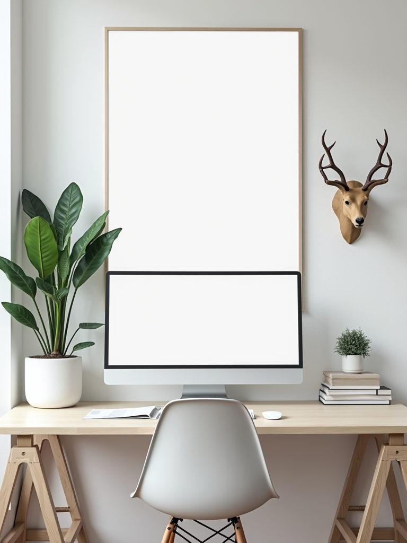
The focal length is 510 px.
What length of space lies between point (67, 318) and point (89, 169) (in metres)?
0.67

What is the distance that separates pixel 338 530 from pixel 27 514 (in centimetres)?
131

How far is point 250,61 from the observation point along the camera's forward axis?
2256 mm

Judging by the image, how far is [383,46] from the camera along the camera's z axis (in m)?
2.29

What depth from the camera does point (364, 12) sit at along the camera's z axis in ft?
7.53

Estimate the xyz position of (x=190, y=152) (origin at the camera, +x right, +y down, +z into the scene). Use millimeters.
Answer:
(-57, -527, 2252)

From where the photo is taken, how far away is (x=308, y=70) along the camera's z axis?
229 cm

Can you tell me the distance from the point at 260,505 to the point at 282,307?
2.59 feet

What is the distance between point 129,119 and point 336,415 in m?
1.51

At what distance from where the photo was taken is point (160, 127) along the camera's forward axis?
2250mm

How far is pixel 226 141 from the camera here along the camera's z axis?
2256 millimetres

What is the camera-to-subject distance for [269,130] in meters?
2.26

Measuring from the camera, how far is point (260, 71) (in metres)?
2.26

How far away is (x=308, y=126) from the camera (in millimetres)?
2277

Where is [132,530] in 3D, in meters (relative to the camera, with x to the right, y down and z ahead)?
(-0.31, 1.12, 2.21)

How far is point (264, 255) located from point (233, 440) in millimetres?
996

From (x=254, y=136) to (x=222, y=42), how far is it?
436 mm

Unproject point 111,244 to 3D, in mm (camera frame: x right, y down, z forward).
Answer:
(-376, -112, 2080)
